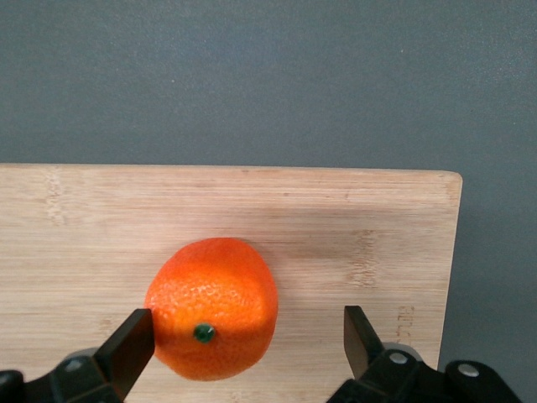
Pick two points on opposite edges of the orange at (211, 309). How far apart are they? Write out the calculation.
Actual size: about 6.0 cm
Opposite edges: (153, 322), (277, 296)
Size in pixels = sqrt((277 - 153)^2 + (322 - 296)^2) = 127 px
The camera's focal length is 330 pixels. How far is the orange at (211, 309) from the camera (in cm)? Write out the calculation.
Distance = focal length * actual size / size in pixels = 330 * 6.0 / 127 = 15.6 cm
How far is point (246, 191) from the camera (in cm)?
19.2
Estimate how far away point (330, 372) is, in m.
0.215
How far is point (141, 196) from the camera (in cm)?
19.2
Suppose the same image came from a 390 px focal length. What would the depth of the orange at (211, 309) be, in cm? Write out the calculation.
Distance = focal length * actual size / size in pixels = 390 * 6.0 / 127 = 18.4 cm
